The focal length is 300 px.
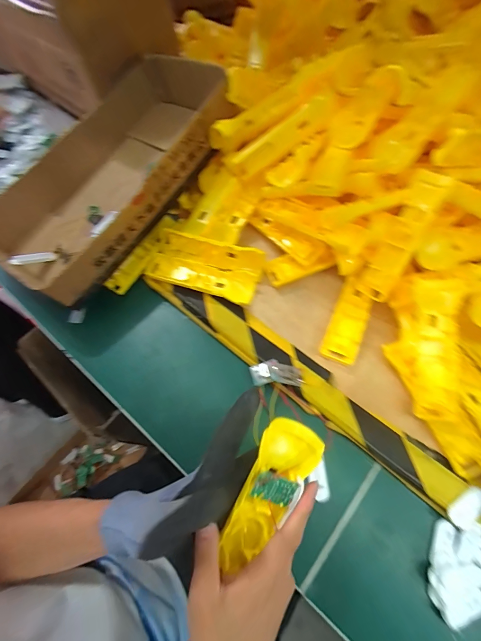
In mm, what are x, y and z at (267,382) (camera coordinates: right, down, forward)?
(35, 81, 396)

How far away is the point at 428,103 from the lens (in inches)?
14.72

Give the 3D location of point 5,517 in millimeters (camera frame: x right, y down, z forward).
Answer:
(-257, 216, 334)

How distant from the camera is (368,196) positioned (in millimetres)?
396

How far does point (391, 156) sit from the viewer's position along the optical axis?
1.265 ft

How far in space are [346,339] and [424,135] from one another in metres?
0.278

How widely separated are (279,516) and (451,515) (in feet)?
0.672

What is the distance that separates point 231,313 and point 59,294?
231 millimetres

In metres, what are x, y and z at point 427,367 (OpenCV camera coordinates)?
(0.219, 0.055, 0.357)

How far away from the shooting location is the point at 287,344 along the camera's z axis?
418 mm

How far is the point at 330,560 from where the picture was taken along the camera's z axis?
330mm

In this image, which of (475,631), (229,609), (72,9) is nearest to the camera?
(229,609)

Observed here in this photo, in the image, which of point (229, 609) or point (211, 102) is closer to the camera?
point (229, 609)

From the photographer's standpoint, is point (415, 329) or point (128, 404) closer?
point (415, 329)

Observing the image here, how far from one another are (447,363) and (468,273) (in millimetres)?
120

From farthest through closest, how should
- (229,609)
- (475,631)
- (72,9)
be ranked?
(72,9)
(475,631)
(229,609)

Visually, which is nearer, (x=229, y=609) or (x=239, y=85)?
(x=229, y=609)

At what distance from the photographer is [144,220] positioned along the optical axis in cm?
44.8

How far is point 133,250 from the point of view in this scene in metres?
0.478

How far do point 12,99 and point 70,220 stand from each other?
436 mm

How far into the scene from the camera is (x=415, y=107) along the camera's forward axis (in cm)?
38.0

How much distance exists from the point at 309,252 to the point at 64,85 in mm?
588

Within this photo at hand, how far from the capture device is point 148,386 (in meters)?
0.424
